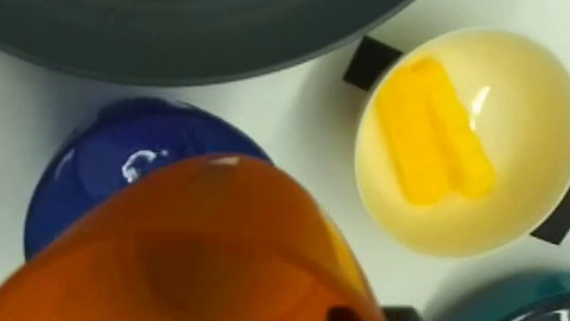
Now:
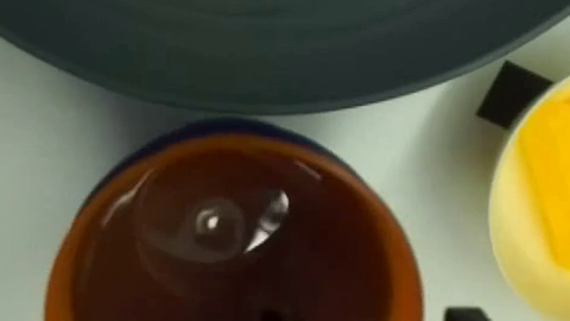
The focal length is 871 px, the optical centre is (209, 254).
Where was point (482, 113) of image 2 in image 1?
[347, 79]
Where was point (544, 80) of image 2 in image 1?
[396, 51]
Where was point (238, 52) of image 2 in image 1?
[150, 33]
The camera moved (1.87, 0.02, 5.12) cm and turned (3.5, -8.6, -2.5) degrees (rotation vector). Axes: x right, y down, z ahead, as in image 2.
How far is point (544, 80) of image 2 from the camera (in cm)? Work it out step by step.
Same point in image 1: (396, 51)
Lens distortion: small
Corrected for the turn = (396, 51) rotated by (-3.5, 8.6, 2.5) degrees = (543, 110)
Disparity in y = 110 − 80 = 30 px
Pixels from centre = 110 − 254 = -144 px
Depth = (focal length × move down − pixels from centre × move ahead) ÷ disparity = (871 × 0.02 − (-144) × 5.12) ÷ 30 = (17.42 − (-737.28)) ÷ 30 = 754.7 ÷ 30 = 25.2 cm
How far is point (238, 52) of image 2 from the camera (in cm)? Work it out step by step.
Same point in image 1: (150, 33)
Lens distortion: small
Corrected for the turn = (150, 33) rotated by (-3.5, 8.6, 2.5) degrees = (289, 89)
Disparity in x = 289 − 238 = 51 px
Pixels from centre = 289 − 209 = 80 px
Depth = (focal length × move right − pixels from centre × move ahead) ÷ disparity = (871 × 1.87 − 80 × 5.12) ÷ 51 = (1628.77 − 409.6) ÷ 51 = 1219.17 ÷ 51 = 23.9 cm
